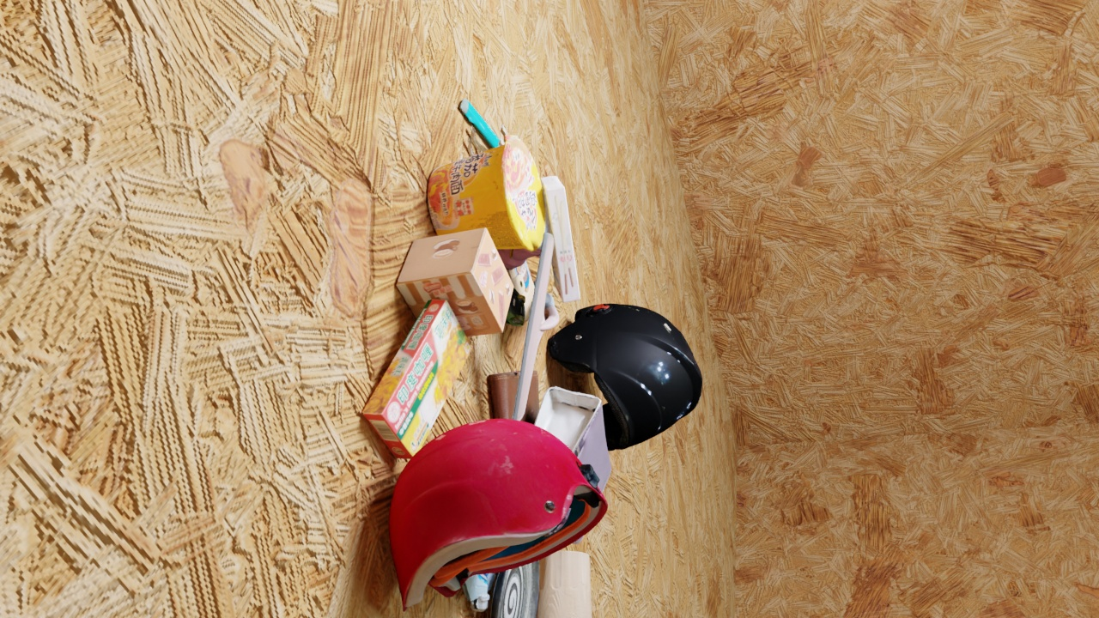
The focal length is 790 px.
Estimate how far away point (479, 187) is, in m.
0.921
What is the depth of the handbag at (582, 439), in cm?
111.3
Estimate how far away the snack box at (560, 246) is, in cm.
105.9
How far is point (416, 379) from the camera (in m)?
0.810
